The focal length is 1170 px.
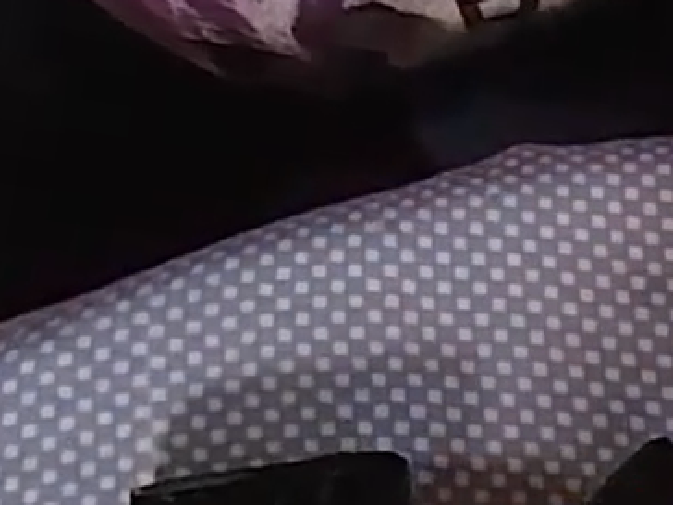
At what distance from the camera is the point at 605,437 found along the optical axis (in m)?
0.248

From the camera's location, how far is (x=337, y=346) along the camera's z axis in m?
0.259

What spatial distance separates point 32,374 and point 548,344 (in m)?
0.111

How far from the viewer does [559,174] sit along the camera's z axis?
0.262 m

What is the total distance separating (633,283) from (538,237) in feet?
0.076

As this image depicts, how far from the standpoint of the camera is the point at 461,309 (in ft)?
0.841

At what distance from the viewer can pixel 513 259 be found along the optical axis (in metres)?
0.258

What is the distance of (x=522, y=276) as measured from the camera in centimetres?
25.6

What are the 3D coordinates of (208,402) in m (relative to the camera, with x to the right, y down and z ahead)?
(-0.027, 0.032, 0.261)

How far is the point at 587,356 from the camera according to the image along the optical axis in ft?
0.826

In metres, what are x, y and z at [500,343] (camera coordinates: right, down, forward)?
(0.036, 0.020, 0.254)

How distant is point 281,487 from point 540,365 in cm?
6.0

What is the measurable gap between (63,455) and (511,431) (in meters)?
0.095

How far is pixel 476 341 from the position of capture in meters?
0.254

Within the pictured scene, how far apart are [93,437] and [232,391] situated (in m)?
0.031

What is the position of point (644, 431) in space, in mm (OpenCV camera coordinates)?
(66, 38, 247)

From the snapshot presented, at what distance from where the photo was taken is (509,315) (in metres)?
0.255
